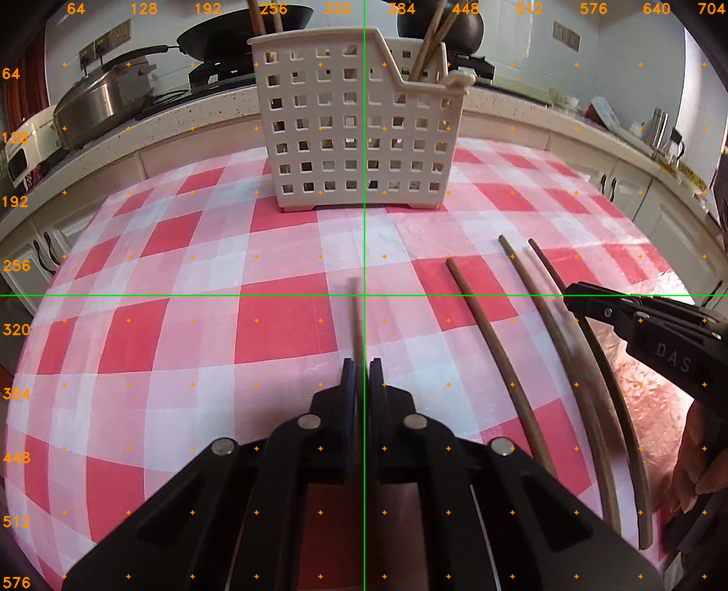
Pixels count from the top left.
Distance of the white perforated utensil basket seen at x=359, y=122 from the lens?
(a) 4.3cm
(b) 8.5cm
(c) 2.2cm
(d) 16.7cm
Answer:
d
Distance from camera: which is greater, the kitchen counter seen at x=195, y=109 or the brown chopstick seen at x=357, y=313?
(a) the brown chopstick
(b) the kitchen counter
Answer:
b
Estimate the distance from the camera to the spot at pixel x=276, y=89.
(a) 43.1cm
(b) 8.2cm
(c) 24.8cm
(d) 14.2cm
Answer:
d
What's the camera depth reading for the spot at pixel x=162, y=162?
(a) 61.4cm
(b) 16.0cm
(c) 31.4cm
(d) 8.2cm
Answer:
c
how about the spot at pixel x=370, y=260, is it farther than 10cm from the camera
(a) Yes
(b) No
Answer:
a
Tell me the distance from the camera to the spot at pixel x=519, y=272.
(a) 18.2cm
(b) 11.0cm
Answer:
a
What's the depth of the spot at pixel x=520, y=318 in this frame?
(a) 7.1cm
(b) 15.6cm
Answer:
b
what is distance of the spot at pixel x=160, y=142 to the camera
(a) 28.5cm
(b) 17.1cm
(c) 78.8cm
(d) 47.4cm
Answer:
a
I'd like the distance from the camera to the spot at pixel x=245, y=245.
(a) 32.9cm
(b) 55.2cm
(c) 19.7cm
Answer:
c
